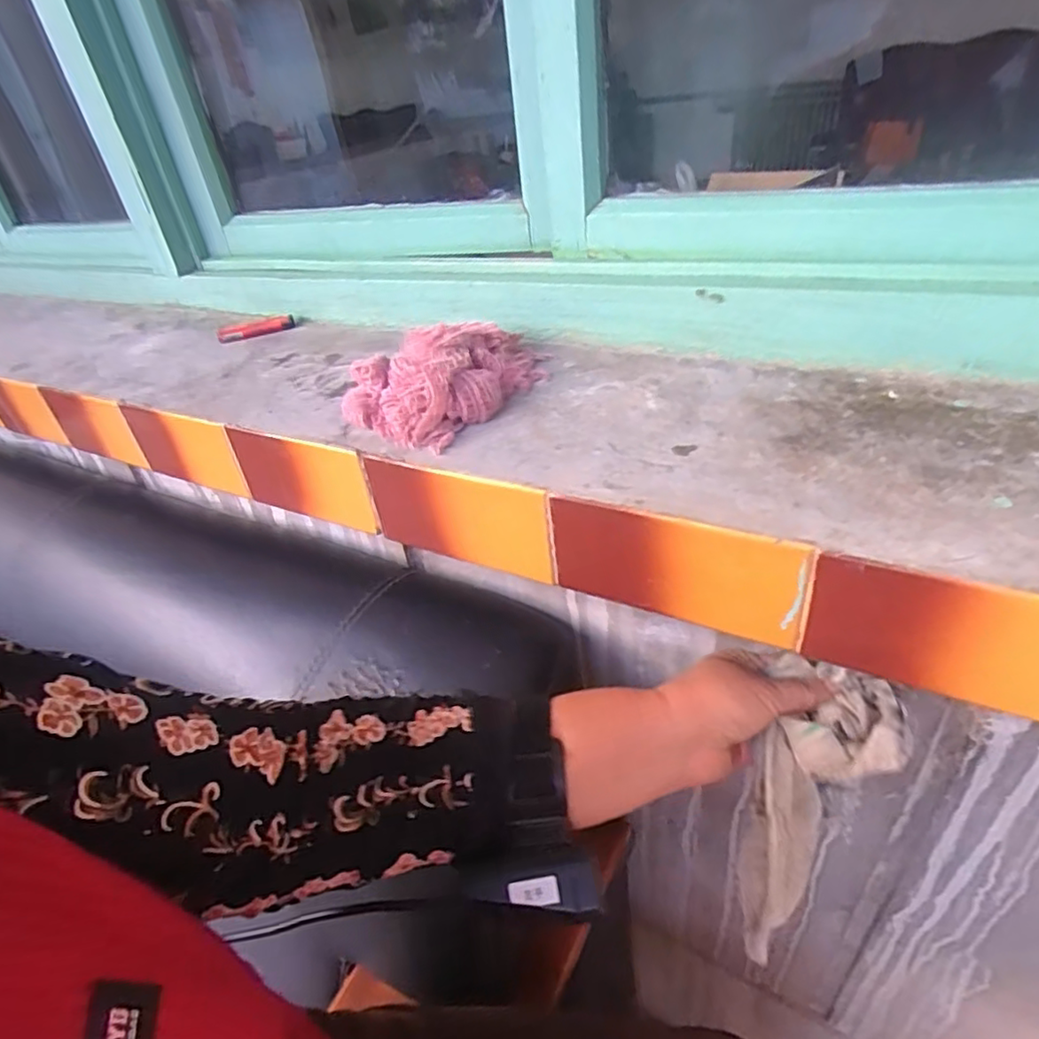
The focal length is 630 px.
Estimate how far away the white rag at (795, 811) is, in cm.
35.5
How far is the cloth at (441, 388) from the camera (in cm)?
49.0
